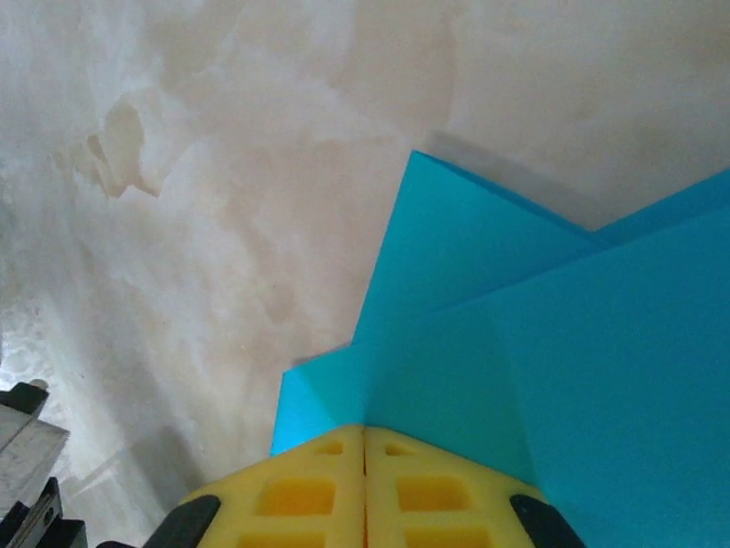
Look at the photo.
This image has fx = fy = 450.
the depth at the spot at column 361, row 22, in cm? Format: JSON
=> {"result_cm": 7.2}
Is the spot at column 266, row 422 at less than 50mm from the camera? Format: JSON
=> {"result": false}
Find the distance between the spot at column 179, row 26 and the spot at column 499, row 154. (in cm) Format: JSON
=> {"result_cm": 8.5}
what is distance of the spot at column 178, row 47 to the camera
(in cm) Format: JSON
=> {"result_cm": 10.6}
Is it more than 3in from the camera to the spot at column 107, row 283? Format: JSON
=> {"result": true}
